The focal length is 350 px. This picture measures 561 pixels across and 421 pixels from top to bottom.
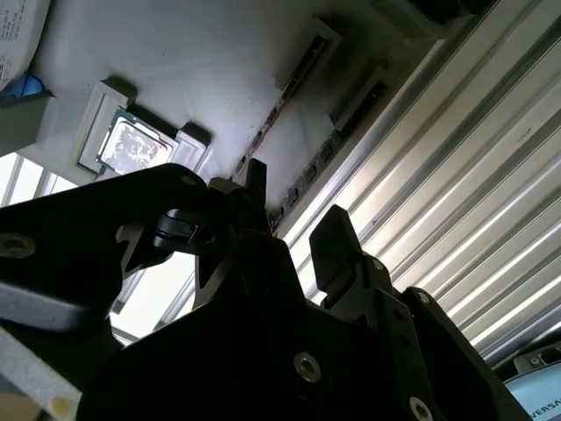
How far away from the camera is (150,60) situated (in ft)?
0.597

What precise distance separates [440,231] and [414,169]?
0.052 metres

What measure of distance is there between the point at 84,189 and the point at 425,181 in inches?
7.62

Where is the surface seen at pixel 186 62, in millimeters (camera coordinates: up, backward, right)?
(78, -182, -49)

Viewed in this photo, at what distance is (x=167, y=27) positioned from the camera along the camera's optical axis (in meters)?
0.175

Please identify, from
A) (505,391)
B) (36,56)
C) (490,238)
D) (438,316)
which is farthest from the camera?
(490,238)

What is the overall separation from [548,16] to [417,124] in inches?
3.09

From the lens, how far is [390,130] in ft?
0.668

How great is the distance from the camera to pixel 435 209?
227 millimetres

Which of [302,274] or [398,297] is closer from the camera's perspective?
[398,297]

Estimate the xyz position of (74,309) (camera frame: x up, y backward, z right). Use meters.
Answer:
(-0.018, -0.061, -0.037)

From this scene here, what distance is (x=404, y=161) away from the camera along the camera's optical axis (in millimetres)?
212

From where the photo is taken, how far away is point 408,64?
0.181 meters

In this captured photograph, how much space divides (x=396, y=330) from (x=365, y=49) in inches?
5.80

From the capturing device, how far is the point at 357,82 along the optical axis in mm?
185

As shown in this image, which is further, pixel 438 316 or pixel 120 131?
pixel 120 131

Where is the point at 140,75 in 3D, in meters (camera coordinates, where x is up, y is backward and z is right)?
(0.072, -0.186, -0.075)

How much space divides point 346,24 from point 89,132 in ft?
0.488

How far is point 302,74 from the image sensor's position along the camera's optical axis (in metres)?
0.162

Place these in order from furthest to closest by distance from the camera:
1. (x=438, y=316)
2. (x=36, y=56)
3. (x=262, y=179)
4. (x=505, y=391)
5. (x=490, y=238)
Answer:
(x=490, y=238), (x=36, y=56), (x=262, y=179), (x=438, y=316), (x=505, y=391)

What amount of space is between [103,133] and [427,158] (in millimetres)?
189

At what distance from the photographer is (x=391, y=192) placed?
0.729ft

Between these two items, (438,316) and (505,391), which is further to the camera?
(438,316)
